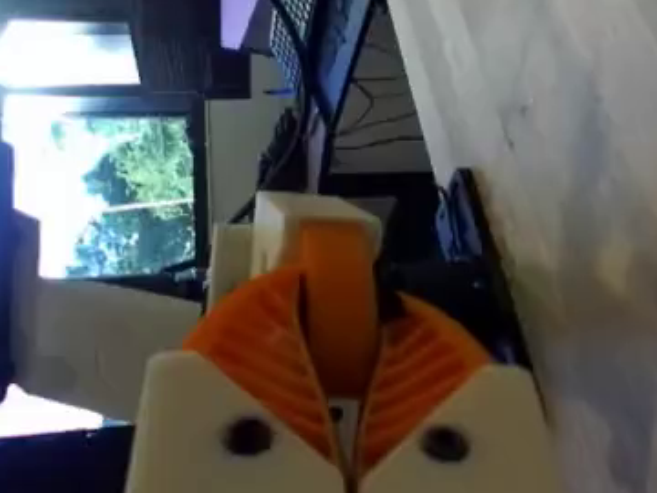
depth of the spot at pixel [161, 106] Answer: About 3.321 m.
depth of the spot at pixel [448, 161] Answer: About 0.543 m.
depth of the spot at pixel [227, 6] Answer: About 1.855 m.
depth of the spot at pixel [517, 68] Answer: About 0.410 m.
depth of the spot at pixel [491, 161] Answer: About 0.455 m.
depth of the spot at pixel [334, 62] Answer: About 1.029 m.
